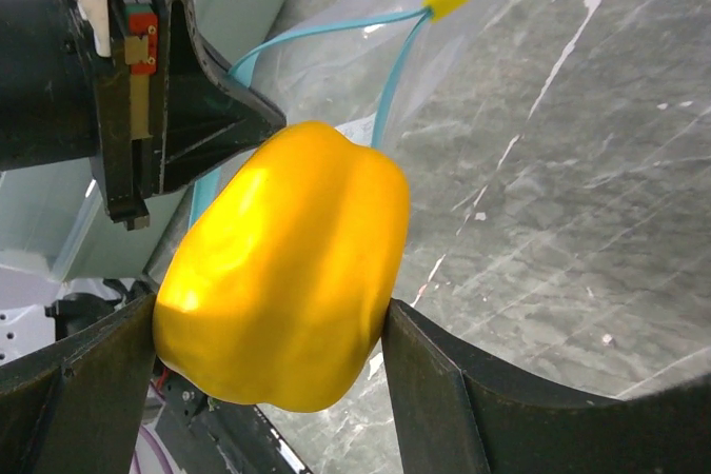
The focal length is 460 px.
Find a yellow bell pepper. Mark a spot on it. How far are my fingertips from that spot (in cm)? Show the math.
Where the fingertips would meet: pixel (272, 308), depth: about 14.9 cm
Yellow bell pepper: pixel (277, 287), depth: about 12.4 cm
Forward = object depth - fingertip depth = 12.4 - 14.9 = -2.5 cm
Right of the fingertips: about 0.2 cm
Down from the fingertips: about -0.9 cm
Distance = sqrt(forward^2 + right^2 + down^2) = sqrt((-2.5)^2 + 0.2^2 + (-0.9)^2) = 2.7 cm
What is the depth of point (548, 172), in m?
0.309
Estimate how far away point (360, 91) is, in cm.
42.3
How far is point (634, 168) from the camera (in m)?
0.278
